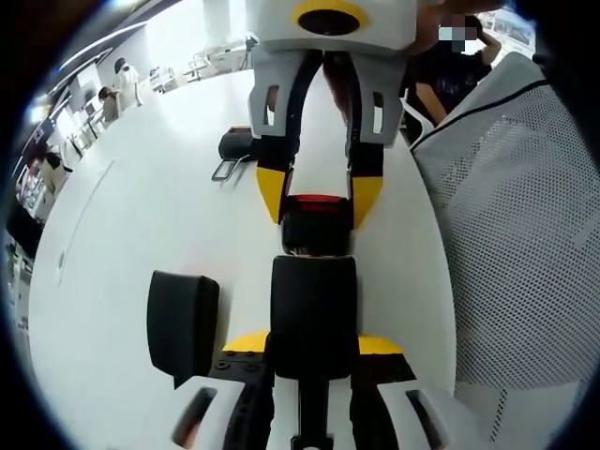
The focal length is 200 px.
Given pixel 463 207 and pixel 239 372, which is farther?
pixel 463 207

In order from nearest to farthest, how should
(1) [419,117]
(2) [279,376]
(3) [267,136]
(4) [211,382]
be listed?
(4) [211,382] → (2) [279,376] → (3) [267,136] → (1) [419,117]

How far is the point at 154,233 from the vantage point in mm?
147

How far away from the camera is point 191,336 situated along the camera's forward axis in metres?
0.092

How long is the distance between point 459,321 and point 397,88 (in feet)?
0.606

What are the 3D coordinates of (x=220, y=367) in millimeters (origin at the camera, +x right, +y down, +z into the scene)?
(-36, 53, 63)

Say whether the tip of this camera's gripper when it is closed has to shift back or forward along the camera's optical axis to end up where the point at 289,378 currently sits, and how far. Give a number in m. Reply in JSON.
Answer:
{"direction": "back", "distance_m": 0.030}

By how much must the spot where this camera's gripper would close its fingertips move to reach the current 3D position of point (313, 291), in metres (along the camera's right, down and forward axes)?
(-0.001, -0.031, -0.015)

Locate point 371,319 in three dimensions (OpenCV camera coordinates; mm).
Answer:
(43, 55, 124)

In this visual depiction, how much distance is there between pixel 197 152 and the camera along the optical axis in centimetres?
20.0

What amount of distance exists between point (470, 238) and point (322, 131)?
200 mm

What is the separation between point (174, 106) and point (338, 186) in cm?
42.8

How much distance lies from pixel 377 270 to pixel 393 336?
0.165 feet

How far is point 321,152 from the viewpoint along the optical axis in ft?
0.648

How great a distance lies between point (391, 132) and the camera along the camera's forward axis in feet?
0.351

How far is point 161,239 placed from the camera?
0.144 m

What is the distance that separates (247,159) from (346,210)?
12.1 centimetres

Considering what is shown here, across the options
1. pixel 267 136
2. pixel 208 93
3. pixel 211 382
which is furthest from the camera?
pixel 208 93

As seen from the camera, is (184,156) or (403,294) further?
(184,156)

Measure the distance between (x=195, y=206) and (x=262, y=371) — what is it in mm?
154

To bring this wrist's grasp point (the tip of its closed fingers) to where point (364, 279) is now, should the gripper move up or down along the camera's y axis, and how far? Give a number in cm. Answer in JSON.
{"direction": "up", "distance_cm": 2.9}

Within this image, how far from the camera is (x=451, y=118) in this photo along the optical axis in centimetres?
15.2

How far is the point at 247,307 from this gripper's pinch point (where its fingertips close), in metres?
0.047

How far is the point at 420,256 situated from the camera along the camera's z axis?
0.480 feet

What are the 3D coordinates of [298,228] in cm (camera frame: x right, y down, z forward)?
(-0.7, -0.7, 13.3)

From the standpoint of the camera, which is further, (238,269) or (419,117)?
(419,117)

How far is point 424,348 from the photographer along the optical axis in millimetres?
112
